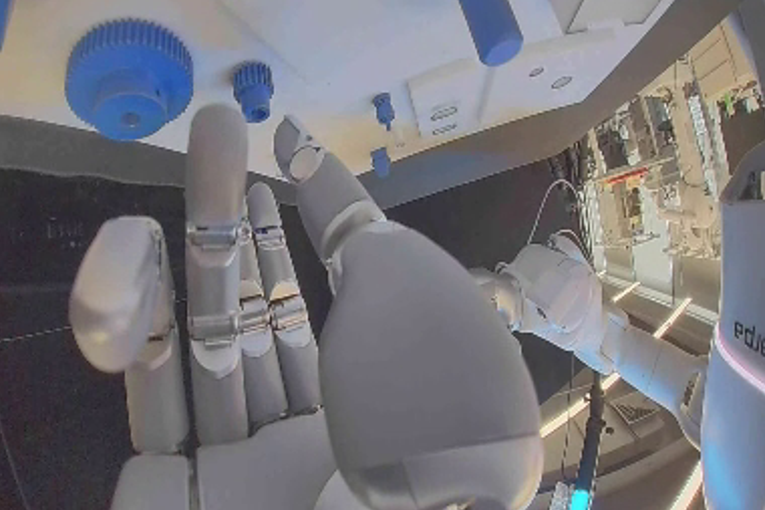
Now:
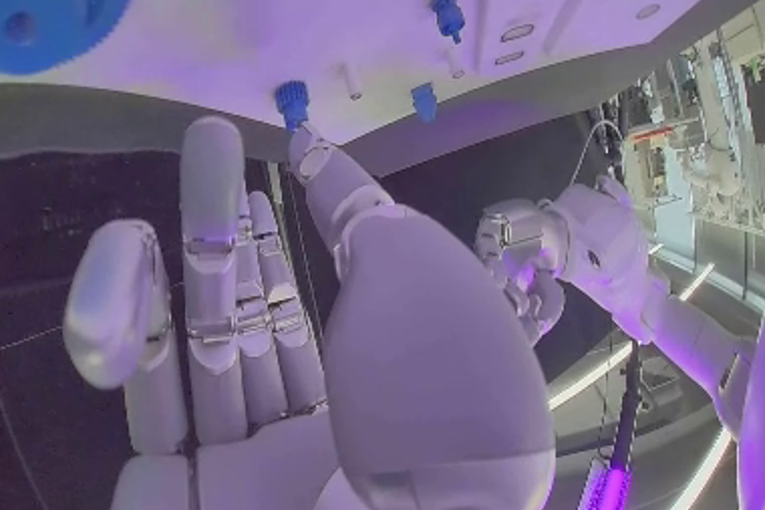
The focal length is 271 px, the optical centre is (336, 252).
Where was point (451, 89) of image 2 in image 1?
[401, 152]
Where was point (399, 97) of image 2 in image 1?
[361, 156]
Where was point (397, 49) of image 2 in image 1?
[352, 128]
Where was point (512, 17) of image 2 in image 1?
[436, 104]
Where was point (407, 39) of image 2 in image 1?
[358, 121]
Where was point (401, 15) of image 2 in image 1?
[351, 108]
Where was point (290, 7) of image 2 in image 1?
[275, 106]
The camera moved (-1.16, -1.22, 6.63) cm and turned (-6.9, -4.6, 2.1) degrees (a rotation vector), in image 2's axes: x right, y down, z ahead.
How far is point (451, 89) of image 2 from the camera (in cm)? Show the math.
Match in image 1: (401, 152)
Lens distortion: too large to triangulate
Estimated depth ≈ 24.8 cm
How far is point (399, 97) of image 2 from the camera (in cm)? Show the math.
Match in image 1: (361, 156)
Lens distortion: too large to triangulate
Estimated depth ≈ 24.3 cm
